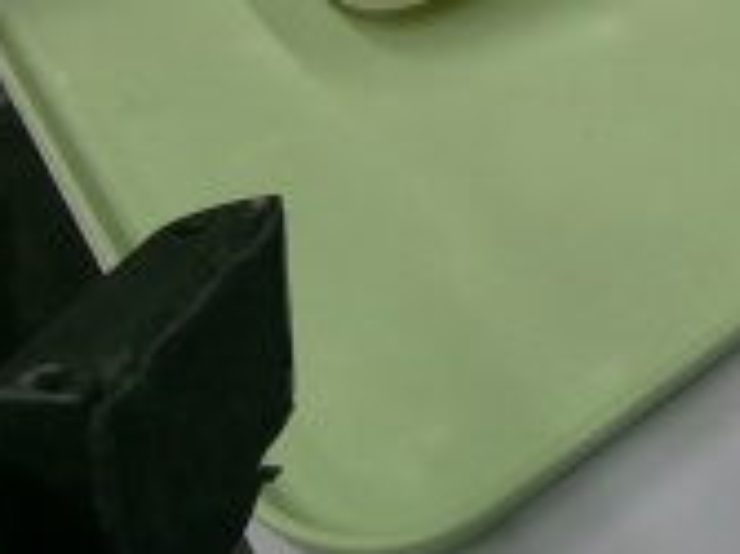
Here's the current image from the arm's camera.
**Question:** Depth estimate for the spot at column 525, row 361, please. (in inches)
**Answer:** Approx. 8.1in.

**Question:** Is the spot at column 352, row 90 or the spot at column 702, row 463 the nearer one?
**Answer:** The spot at column 702, row 463.

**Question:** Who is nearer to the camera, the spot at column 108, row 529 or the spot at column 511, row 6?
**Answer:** The spot at column 108, row 529.

